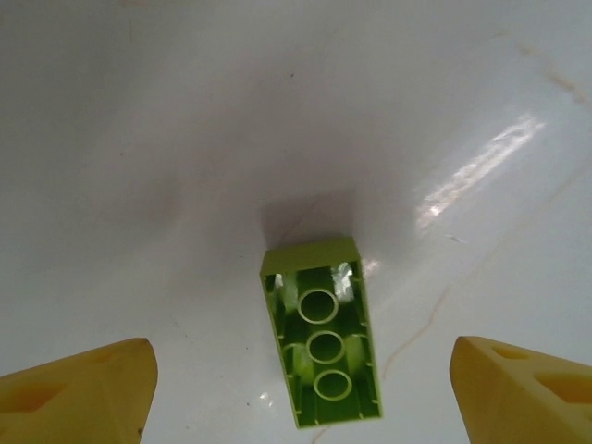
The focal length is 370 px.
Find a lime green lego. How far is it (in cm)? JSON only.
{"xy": [313, 281], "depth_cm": 11.7}
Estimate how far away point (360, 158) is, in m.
0.124
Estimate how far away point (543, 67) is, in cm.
11.5
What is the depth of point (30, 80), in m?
0.118
